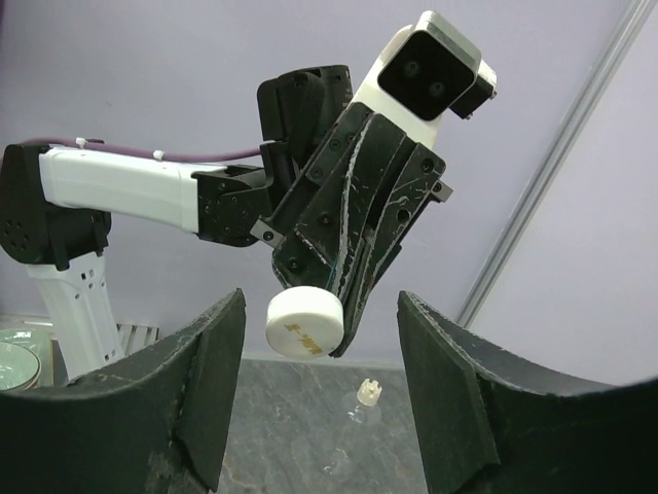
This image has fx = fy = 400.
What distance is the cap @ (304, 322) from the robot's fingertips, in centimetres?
0.9 centimetres

